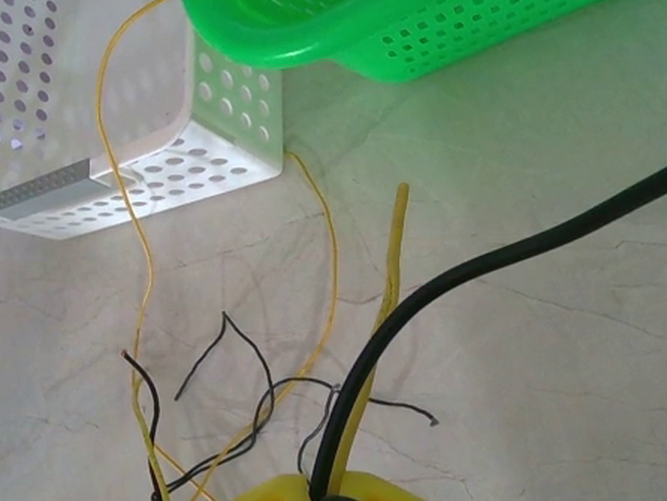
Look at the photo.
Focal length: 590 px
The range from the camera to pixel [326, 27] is 20.2 centimetres.
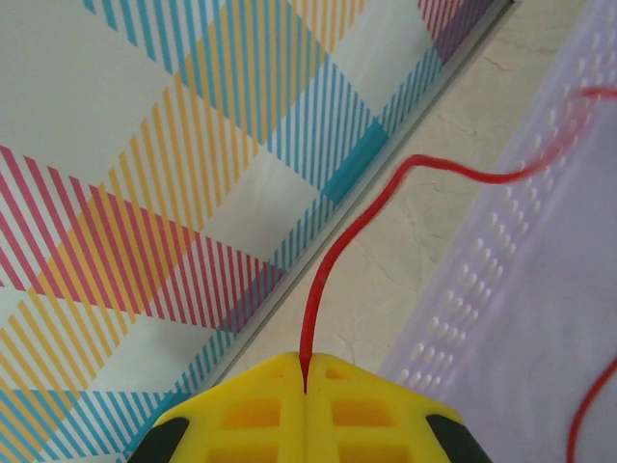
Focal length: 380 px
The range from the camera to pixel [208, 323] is 37.3 centimetres.
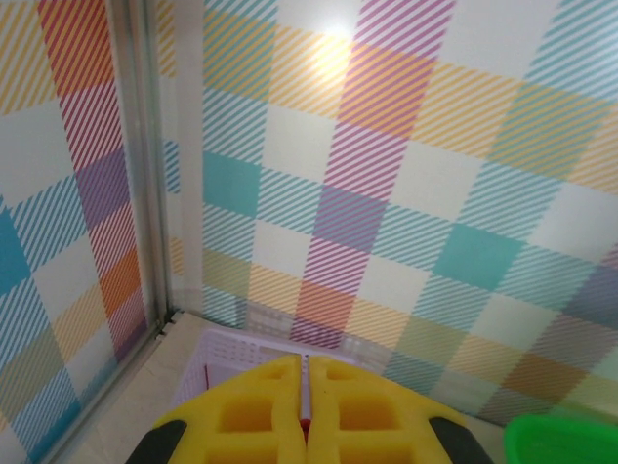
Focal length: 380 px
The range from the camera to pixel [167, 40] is 45.8 centimetres.
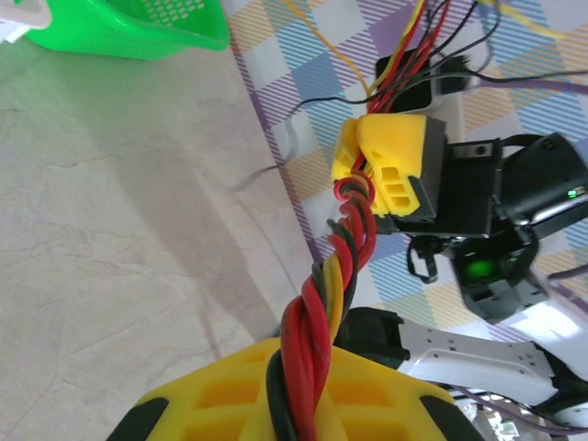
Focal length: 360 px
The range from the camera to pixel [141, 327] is 30.3 centimetres.
